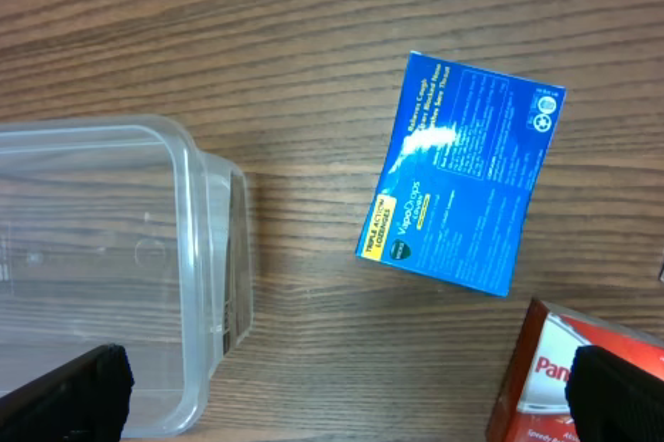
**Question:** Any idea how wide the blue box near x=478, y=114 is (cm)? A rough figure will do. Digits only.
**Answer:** 7

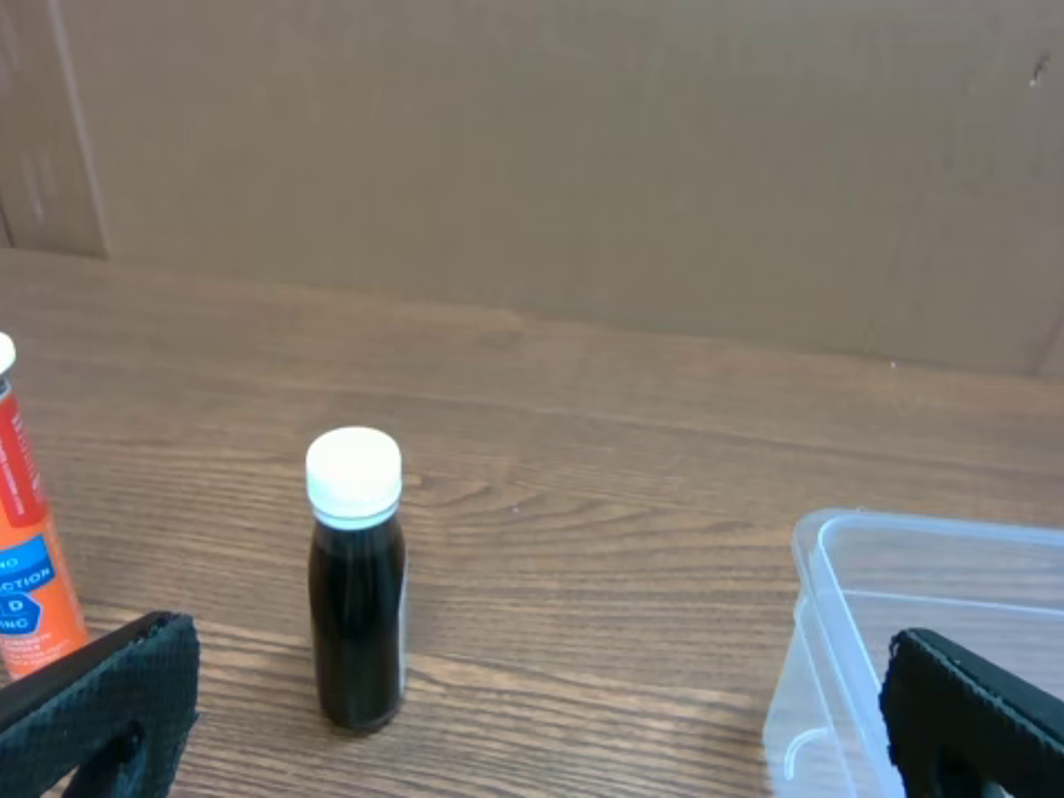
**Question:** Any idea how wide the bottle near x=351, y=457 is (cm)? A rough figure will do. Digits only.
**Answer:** 3

